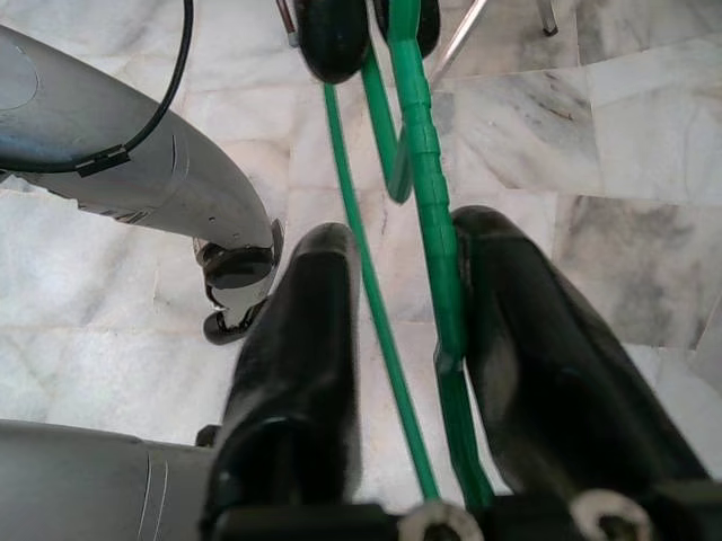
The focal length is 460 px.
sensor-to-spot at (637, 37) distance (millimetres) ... 1094
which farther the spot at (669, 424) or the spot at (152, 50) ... spot at (152, 50)
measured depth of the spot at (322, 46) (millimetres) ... 107
